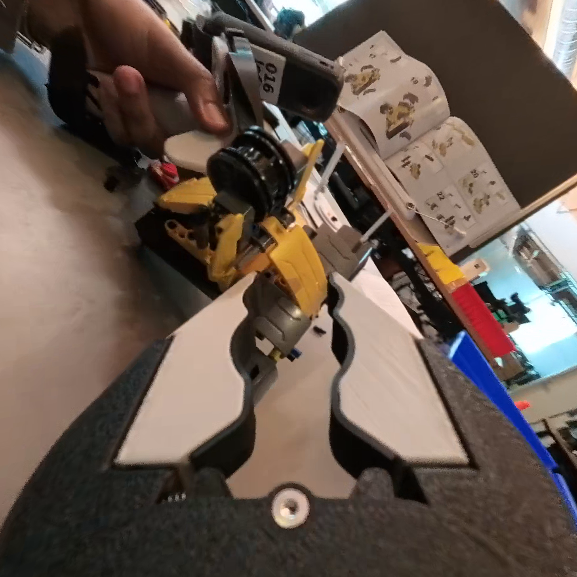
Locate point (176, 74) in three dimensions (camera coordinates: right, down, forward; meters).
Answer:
(-0.071, -0.134, 0.213)

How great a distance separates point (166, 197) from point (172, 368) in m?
0.13

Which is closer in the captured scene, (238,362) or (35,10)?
(238,362)

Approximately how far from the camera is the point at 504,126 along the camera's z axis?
0.48 meters

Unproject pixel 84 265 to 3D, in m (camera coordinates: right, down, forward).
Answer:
(-0.108, -0.011, 0.174)

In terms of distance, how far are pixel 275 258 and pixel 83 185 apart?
0.14 m

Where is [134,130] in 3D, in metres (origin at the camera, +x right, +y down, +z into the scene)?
(-0.101, -0.103, 0.221)

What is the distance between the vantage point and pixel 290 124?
73.19 inches

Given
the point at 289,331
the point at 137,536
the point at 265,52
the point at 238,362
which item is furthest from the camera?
the point at 265,52

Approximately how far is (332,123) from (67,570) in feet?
1.91

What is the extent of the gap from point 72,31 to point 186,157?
10.4 cm

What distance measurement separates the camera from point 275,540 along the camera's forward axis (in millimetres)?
46

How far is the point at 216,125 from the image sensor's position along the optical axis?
20.8 centimetres

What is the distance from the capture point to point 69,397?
13.1 cm

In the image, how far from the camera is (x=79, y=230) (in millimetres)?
185

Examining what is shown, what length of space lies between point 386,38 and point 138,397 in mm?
653

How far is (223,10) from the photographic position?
80.31 inches

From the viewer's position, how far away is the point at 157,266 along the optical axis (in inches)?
8.43

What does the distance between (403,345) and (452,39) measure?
2.050 ft

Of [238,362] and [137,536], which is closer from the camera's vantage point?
[137,536]

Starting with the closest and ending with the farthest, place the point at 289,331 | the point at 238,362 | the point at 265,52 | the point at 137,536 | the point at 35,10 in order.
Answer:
the point at 137,536, the point at 238,362, the point at 289,331, the point at 35,10, the point at 265,52

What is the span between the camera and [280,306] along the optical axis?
6.46 inches
